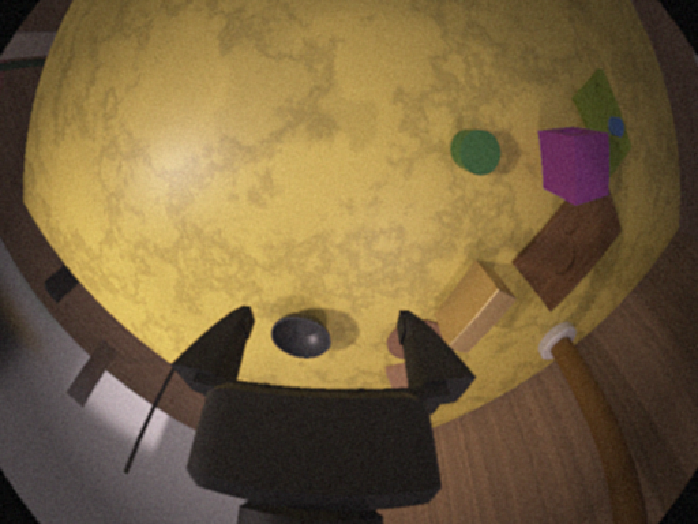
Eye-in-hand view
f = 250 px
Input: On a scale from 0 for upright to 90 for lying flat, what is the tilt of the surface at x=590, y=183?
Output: Around 90°.
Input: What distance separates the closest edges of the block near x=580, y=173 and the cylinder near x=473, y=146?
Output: Around 0.074 m.
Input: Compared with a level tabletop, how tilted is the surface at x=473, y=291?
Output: Around 90°.
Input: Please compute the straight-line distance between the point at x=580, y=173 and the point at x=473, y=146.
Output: Around 0.122 m.
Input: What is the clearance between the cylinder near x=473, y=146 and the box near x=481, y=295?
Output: Around 0.111 m.
